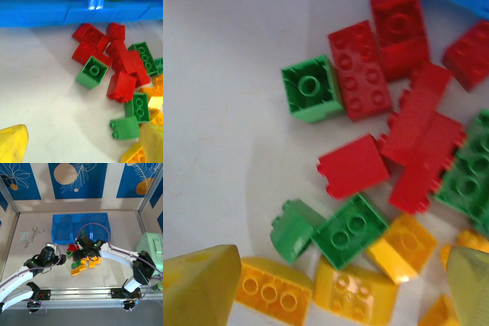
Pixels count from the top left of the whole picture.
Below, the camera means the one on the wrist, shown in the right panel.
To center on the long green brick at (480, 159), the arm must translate right.
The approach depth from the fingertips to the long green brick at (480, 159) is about 8.2 centimetres.
